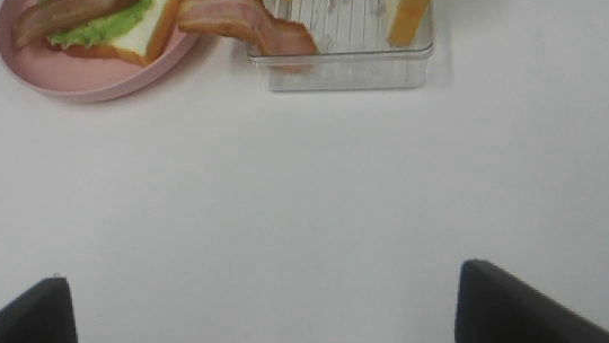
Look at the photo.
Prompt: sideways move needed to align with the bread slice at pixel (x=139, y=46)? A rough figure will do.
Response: left: 9 centimetres

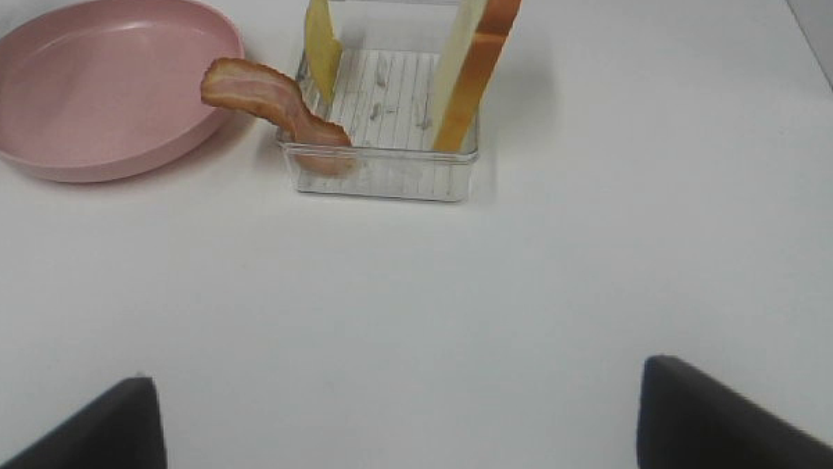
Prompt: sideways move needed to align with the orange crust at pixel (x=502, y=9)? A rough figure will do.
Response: right: 7 centimetres

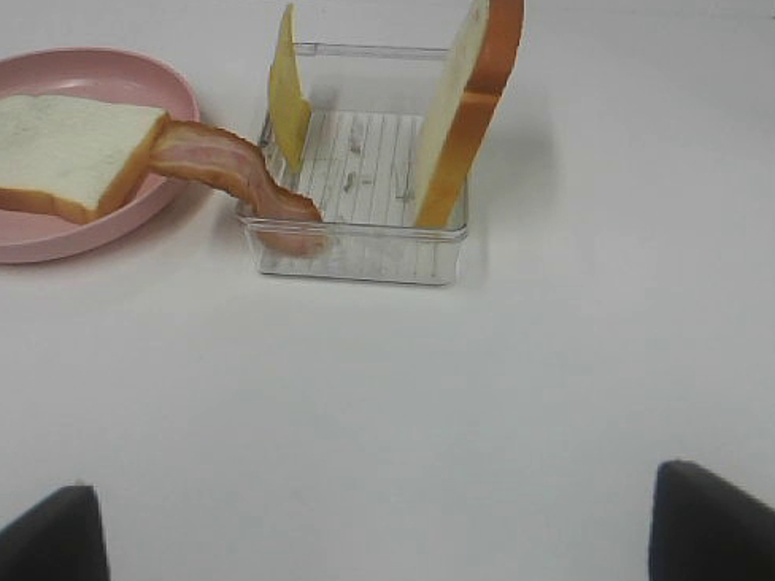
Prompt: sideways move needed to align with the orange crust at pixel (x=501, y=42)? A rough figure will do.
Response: right: 8 centimetres

